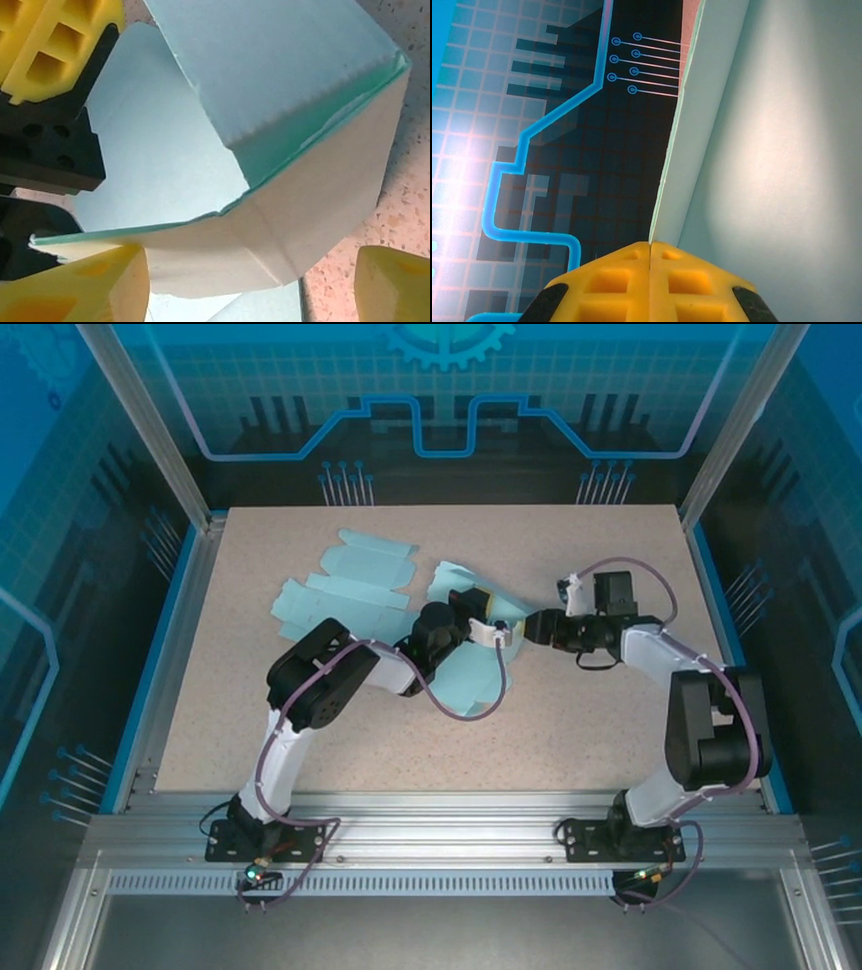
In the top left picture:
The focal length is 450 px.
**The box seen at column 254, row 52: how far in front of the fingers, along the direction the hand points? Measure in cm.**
1.9 centimeters

